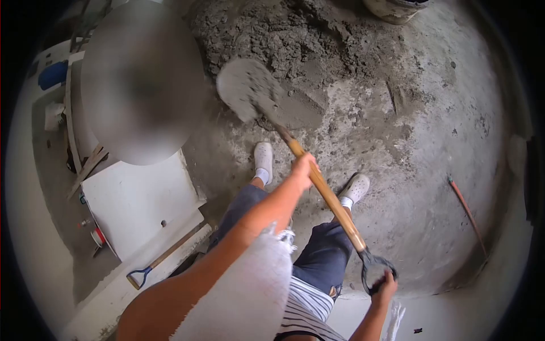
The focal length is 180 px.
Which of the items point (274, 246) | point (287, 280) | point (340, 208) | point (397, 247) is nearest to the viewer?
point (287, 280)

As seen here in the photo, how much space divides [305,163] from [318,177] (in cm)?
5.9

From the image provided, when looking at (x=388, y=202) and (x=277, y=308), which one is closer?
(x=277, y=308)

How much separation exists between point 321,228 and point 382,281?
0.353 meters

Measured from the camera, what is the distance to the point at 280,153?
998 millimetres

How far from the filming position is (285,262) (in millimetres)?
161

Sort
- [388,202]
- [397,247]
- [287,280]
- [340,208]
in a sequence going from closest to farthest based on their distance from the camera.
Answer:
[287,280]
[340,208]
[388,202]
[397,247]

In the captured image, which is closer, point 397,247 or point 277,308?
point 277,308

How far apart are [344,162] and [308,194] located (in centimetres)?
30.8

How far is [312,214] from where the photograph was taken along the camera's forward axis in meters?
1.093

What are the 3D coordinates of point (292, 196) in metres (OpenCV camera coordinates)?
(0.049, 0.036, 0.426)

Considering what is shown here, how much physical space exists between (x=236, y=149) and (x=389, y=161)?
0.918 m

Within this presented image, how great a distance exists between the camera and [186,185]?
1424mm

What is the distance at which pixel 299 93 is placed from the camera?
79.5 cm

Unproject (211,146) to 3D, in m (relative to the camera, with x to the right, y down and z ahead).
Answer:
(-0.451, -0.254, 1.213)

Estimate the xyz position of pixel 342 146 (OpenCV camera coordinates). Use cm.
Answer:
(35.9, -17.7, 83.2)

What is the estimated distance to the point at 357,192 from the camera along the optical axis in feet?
2.758

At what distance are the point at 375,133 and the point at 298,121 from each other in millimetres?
405

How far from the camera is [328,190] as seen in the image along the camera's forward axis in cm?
49.5

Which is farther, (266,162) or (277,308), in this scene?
(266,162)

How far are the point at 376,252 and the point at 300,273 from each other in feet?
3.014

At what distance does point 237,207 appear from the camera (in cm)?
60.5

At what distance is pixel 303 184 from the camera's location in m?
0.475
